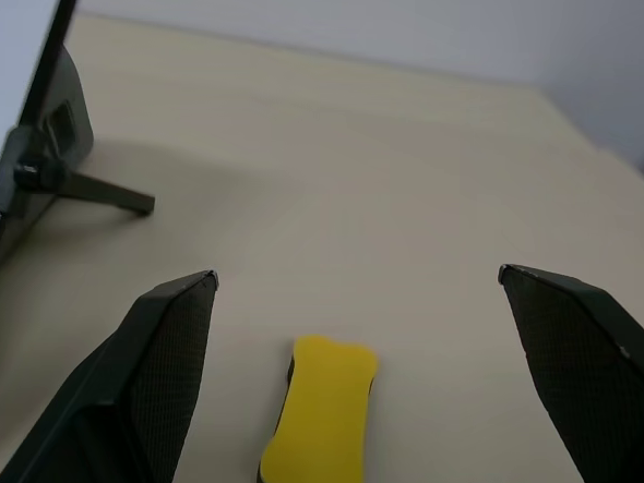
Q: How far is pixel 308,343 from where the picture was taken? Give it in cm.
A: 20 cm
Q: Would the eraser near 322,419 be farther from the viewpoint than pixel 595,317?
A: Yes
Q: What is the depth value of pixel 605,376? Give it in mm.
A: 68 mm
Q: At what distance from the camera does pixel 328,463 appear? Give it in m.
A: 0.16 m
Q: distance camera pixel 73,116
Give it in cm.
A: 25 cm
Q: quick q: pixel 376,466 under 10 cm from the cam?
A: No
